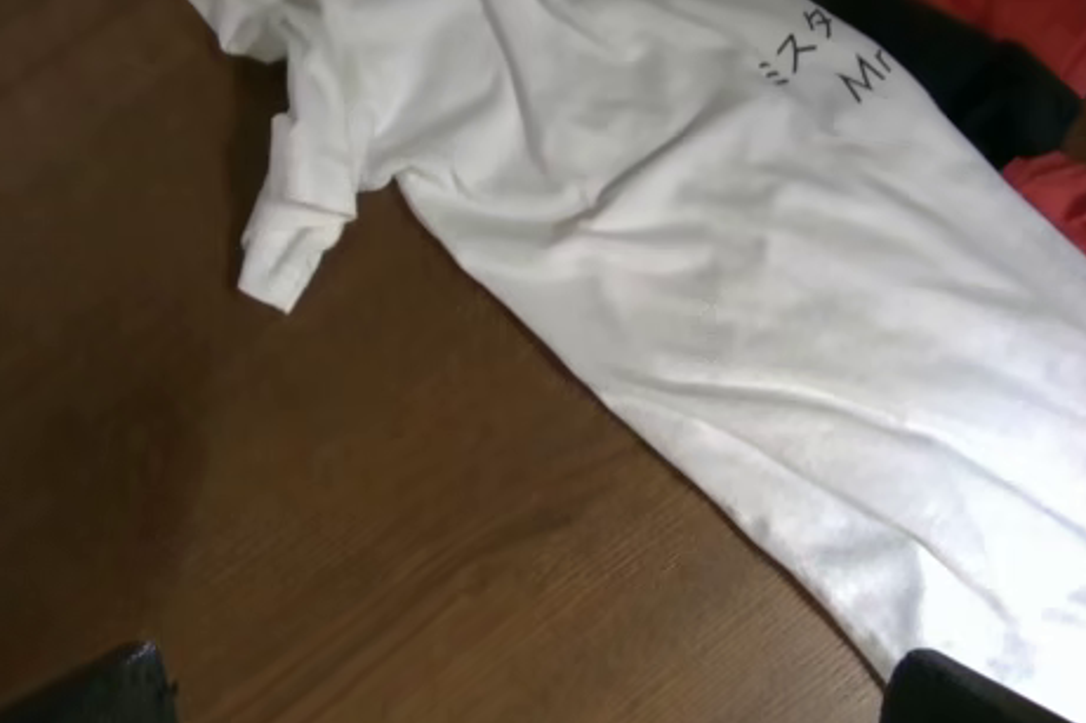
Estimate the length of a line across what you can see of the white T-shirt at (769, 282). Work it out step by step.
Physical size: about 18.4 cm
Edge pixels: (666, 455), (899, 67)
Size in pixels = sqrt((899 - 666)^2 + (455 - 67)^2) = 453 px
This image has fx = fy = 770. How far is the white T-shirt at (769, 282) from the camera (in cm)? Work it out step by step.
Distance from the camera = focal length * physical size / size in pixels = 770 * 18.4 / 453 = 31.3 cm
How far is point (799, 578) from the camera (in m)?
0.303
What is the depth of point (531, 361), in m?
0.325
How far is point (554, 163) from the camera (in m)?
0.318
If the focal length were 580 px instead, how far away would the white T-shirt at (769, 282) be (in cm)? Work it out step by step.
Distance from the camera = focal length * physical size / size in pixels = 580 * 18.4 / 453 = 23.6 cm
